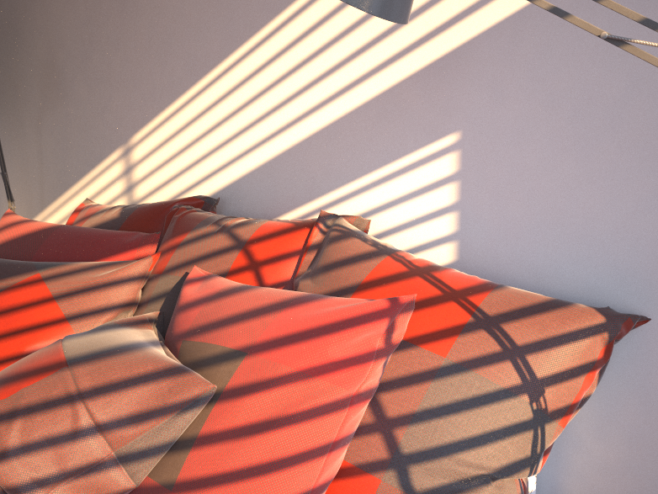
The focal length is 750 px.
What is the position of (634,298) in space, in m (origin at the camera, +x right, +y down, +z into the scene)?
(0.60, 0.10, 1.48)

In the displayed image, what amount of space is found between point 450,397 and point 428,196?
0.62 m

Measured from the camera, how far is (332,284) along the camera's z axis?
63.6 inches

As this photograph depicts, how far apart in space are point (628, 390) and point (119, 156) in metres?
2.12

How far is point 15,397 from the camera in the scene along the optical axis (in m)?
1.37

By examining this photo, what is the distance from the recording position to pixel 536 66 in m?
1.58

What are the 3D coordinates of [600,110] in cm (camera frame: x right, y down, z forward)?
(53, -27, 149)

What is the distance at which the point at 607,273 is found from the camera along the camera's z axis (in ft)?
4.96

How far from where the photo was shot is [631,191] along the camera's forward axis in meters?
1.46

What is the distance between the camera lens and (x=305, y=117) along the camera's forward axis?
2.12m

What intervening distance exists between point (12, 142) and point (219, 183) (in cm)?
177

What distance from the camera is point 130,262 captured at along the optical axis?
2.07 m

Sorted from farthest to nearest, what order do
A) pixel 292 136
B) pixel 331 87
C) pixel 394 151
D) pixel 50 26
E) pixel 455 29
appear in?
1. pixel 50 26
2. pixel 292 136
3. pixel 331 87
4. pixel 394 151
5. pixel 455 29

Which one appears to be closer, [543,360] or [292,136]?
[543,360]

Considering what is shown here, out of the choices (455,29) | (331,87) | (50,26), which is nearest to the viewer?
(455,29)

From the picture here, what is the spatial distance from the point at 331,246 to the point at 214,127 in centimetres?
89

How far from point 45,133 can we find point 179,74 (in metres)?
1.16

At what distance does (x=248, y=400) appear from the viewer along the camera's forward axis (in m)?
1.29

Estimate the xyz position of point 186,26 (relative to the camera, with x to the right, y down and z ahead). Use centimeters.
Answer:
(-47, -72, 249)

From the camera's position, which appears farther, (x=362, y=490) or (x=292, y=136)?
(x=292, y=136)

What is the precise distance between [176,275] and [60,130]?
164 centimetres

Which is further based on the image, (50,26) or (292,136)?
(50,26)

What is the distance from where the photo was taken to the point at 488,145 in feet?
5.53
